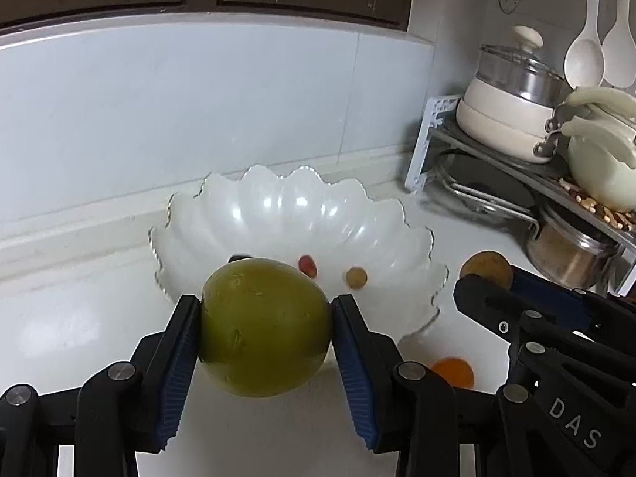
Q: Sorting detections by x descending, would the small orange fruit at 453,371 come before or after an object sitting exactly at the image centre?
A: before
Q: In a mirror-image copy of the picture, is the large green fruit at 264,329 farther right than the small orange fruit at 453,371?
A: yes
